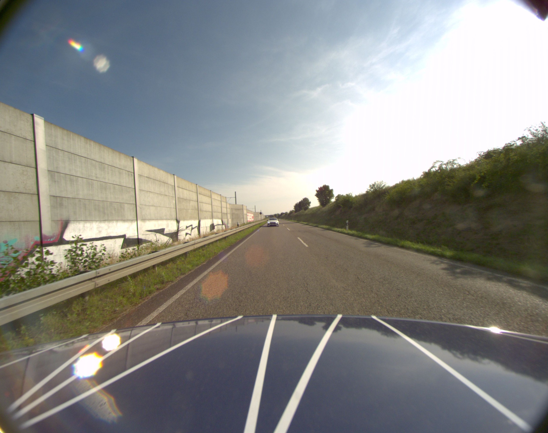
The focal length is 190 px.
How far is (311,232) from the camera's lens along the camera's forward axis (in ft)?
56.6

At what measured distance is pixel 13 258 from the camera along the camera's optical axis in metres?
6.52

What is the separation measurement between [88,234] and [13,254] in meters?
2.66

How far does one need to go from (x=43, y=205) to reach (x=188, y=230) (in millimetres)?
12287

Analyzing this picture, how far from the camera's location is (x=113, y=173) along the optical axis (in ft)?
35.4

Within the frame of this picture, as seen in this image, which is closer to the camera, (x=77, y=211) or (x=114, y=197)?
(x=77, y=211)

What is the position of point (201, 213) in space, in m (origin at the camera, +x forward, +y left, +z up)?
(23.02, 8.83, 0.63)

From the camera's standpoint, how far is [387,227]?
15.5 m

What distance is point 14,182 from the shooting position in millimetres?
6625

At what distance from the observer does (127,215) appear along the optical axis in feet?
38.1

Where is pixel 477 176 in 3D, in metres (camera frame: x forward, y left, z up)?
(11.00, -11.56, 2.40)

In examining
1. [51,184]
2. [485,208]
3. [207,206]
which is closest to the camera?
[51,184]

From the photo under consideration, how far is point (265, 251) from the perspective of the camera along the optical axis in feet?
30.6

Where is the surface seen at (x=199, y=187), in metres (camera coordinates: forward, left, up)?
(22.86, 9.02, 3.69)

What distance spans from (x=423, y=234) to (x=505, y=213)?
11.0 ft

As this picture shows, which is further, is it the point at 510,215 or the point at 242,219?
the point at 242,219

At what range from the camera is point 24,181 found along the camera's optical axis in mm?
6937

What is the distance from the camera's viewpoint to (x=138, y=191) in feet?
41.4

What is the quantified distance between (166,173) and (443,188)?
2094cm

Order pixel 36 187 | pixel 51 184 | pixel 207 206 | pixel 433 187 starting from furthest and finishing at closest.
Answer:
pixel 207 206 > pixel 433 187 > pixel 51 184 > pixel 36 187

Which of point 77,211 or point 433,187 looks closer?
point 77,211

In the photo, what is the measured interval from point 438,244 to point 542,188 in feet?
13.7

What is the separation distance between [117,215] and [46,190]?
11.3 feet
